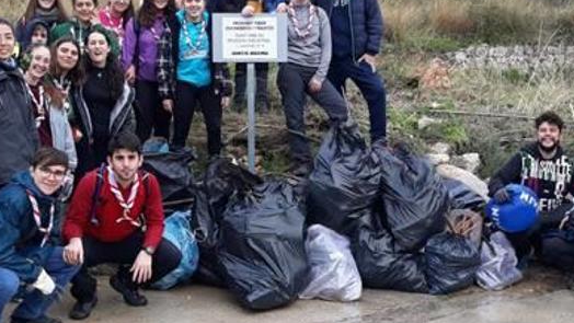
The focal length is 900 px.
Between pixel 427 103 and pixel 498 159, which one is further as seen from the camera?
pixel 427 103

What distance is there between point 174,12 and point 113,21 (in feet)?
1.43

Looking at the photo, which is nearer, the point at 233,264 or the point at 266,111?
the point at 233,264

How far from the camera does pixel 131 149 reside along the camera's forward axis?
181 inches

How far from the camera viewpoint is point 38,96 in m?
4.98

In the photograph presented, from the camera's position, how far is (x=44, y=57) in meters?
4.96

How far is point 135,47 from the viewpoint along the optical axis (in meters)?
6.11

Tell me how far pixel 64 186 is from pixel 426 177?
7.21ft

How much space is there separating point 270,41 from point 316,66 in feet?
1.52

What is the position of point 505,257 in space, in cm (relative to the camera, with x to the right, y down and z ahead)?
(133, 58, 549)

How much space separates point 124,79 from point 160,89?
0.70 m

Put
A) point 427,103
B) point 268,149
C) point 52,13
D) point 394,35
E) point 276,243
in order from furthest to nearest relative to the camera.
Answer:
point 394,35
point 427,103
point 268,149
point 52,13
point 276,243

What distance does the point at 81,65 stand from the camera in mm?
5242

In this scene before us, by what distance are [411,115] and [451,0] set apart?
24.8ft

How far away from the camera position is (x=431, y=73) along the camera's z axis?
32.3ft

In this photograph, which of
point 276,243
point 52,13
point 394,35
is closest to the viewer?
point 276,243

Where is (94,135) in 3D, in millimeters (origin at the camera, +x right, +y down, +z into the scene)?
(-1165, -159, 5438)

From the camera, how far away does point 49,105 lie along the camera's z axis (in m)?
4.98

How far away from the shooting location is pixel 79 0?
19.2 ft

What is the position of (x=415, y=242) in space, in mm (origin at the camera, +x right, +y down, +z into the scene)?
(767, 482, 5383)

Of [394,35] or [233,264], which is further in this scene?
[394,35]

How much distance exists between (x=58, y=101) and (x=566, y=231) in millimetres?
3090

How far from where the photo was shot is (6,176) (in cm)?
460
